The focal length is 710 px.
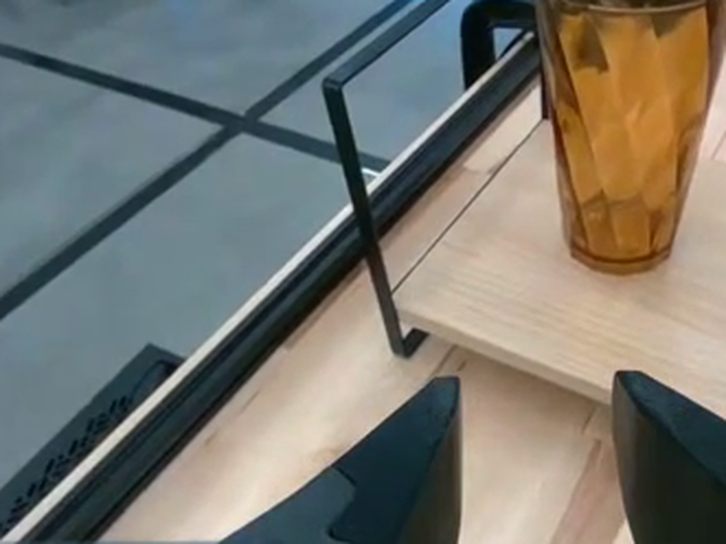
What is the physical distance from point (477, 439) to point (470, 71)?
0.432 metres

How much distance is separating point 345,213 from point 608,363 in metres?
0.226

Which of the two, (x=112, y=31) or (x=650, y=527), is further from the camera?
(x=112, y=31)

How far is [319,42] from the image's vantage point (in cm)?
256.1

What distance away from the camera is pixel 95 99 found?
2.512m

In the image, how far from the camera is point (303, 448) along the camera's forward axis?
1.274 feet

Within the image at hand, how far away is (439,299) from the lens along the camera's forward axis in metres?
0.386

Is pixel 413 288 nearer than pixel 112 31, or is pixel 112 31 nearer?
pixel 413 288

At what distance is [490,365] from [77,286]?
1.611 metres

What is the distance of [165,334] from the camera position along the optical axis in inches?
65.04

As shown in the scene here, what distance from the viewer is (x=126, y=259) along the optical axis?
73.54 inches

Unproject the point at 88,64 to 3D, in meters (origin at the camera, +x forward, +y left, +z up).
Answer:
(2.714, 0.964, 0.741)

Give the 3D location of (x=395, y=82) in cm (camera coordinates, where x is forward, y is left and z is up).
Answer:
(229.3, -11.3, 60.7)

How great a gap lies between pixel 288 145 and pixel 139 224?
1.540 ft

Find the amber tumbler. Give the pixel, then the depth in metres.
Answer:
(637, 102), 0.288 metres

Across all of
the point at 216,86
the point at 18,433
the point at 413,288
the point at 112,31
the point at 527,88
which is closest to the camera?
the point at 413,288

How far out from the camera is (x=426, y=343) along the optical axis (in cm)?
42.4

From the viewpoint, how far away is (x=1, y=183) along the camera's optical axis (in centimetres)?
223.3
